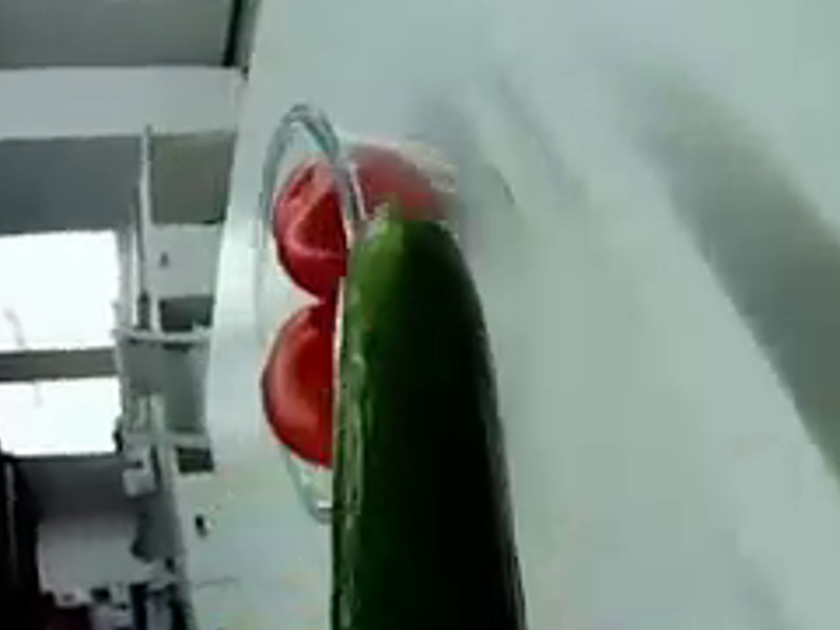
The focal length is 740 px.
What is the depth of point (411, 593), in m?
0.101
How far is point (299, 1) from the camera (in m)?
0.514
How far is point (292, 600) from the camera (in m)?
0.660
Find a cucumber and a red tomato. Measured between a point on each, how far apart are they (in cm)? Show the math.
Cucumber: at (428, 617), depth ≈ 9.8 cm
Red tomato: at (299, 372), depth ≈ 29.2 cm
Offset in the image plane ≈ 5.3 cm
Depth offset = 29.2 - 9.8 = 19.4 cm
Straight-line distance = √(offset in the image plane² + depth offset²) = √(5.3² + 19.4²) = 20.1 cm
